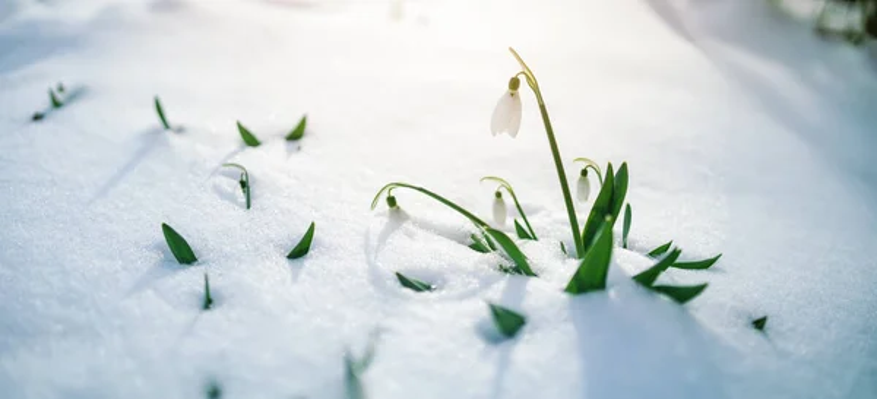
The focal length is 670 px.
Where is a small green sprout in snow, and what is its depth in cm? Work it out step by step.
Position in the image: (594, 263)
Edge pixels: (578, 294), (611, 217)
Size in the image = sqrt((611 - 578)**2 + (294 - 217)**2) = 84 px
True size ~ 3.5 cm
Distance = focal length * true size / size in the image = 670 * 3.5 / 84 = 27.9 cm
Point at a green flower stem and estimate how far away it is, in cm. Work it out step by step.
Position in the image: (554, 154)
Edge pixels: (513, 48), (582, 255)
Size in the image = sqrt((582 - 513)**2 + (255 - 48)**2) = 218 px
True size ~ 9.7 cm
Distance = focal length * true size / size in the image = 670 * 9.7 / 218 = 29.8 cm
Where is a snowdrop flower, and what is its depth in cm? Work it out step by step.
Position in the image: (507, 111)
Edge pixels: (502, 132), (516, 76)
Size in the image = sqrt((516 - 502)**2 + (132 - 76)**2) = 58 px
True size ~ 2.5 cm
Distance = focal length * true size / size in the image = 670 * 2.5 / 58 = 28.9 cm
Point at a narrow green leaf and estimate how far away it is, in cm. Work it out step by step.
Position in the image: (600, 209)
Edge pixels: (581, 256), (611, 164)
Size in the image = sqrt((611 - 581)**2 + (256 - 164)**2) = 97 px
True size ~ 4.6 cm
Distance = focal length * true size / size in the image = 670 * 4.6 / 97 = 31.8 cm
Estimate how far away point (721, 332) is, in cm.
28.1
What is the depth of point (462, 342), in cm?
27.5
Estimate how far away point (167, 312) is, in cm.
28.6
